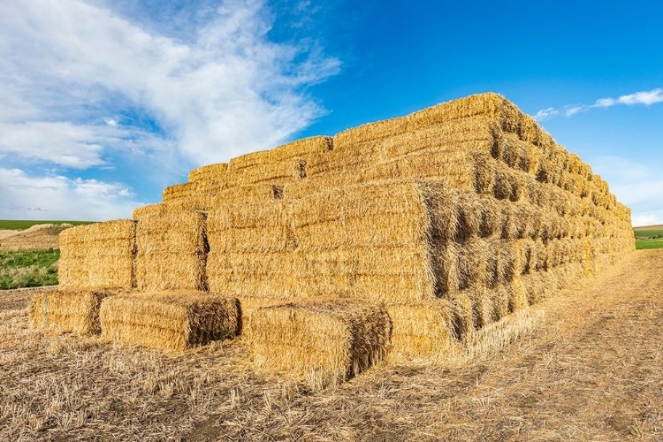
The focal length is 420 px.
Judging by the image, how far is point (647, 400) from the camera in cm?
438

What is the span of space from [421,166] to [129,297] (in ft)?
23.3

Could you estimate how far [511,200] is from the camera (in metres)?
11.2

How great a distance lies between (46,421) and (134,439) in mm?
1336

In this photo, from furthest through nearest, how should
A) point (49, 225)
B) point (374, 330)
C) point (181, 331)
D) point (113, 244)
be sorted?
point (49, 225), point (113, 244), point (181, 331), point (374, 330)

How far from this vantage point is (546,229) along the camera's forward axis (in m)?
12.8

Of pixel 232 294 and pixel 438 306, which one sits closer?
pixel 438 306

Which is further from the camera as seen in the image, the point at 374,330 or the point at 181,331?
the point at 181,331

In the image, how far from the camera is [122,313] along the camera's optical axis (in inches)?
350

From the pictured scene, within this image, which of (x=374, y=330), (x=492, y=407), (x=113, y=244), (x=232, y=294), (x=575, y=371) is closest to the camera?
(x=492, y=407)

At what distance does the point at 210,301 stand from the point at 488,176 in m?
6.71

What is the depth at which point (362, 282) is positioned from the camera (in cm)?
732

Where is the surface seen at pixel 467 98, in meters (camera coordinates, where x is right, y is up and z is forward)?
(3.54, 3.19, 10.91)

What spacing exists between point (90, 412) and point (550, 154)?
14574mm

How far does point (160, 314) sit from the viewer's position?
8094mm

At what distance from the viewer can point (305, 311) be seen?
19.9ft

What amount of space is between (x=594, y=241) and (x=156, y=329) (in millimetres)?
18016

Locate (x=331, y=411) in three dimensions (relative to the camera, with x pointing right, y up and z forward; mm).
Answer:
(5, -2076, 4559)

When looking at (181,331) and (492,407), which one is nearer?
(492,407)

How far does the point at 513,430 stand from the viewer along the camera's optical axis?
3.92 m

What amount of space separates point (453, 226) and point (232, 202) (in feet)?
28.4

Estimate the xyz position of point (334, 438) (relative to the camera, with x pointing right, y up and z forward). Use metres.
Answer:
(0.03, -2.07, 3.97)

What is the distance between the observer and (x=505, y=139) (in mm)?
10953
